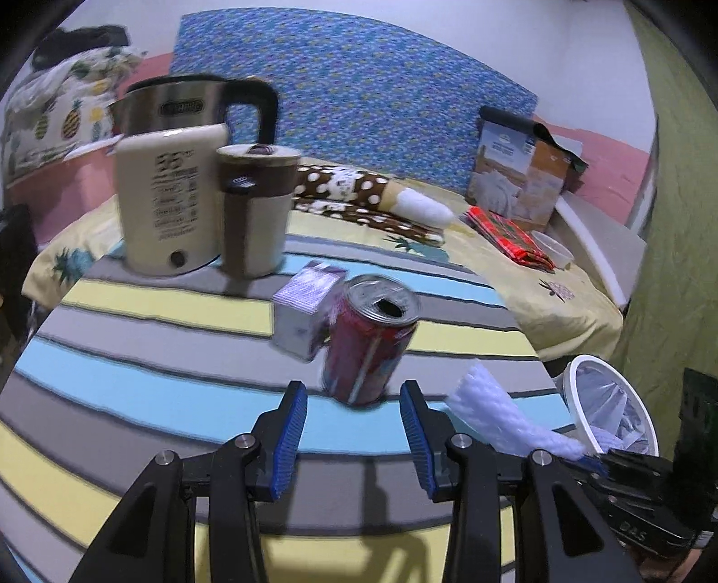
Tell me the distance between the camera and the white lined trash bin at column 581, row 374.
The white lined trash bin at column 581, row 374 is at a depth of 12.8 in.
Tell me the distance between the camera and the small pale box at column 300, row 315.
The small pale box at column 300, row 315 is at a depth of 7.7 in.
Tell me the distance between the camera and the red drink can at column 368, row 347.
The red drink can at column 368, row 347 is at a depth of 6.2 in.
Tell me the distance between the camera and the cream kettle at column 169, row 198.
The cream kettle at column 169, row 198 is at a depth of 8.5 in.
